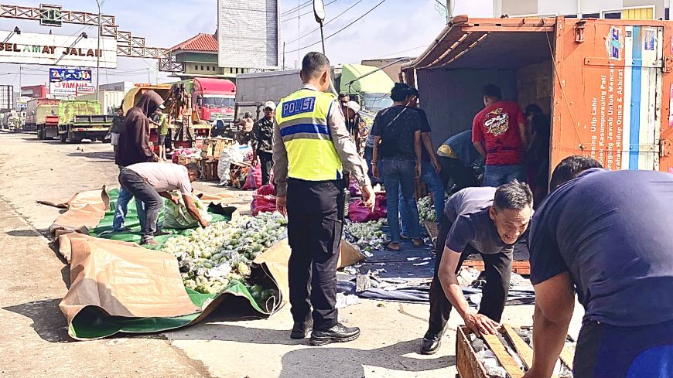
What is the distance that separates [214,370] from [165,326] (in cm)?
93

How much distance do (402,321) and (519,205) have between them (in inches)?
90.2

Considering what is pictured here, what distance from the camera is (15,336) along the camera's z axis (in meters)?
4.91

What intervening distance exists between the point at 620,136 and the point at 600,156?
266 millimetres

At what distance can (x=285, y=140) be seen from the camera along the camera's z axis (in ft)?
16.0

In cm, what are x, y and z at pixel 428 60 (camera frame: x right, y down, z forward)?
(131, -183, 914)

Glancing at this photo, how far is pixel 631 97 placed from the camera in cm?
632

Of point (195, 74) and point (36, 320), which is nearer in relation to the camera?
point (36, 320)

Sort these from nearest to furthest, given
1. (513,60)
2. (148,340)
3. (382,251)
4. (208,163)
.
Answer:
(148,340) → (382,251) → (513,60) → (208,163)

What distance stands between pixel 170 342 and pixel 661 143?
16.5ft

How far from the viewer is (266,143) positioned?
1117 cm

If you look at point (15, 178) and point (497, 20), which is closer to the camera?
point (497, 20)

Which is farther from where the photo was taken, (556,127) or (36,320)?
(556,127)

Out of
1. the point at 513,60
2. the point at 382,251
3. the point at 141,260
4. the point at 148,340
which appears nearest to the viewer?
the point at 148,340

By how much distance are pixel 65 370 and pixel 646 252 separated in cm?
368

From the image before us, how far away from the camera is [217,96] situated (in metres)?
27.8

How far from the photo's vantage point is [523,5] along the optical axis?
17453 millimetres

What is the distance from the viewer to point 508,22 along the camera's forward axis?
6078 mm

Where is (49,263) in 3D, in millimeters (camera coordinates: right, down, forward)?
(-3201, 838, 7160)

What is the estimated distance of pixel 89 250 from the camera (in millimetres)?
5832

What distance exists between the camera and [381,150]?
7648 millimetres

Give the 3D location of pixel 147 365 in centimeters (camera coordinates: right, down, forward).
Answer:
(-128, 119, 433)

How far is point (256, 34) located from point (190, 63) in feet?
94.4
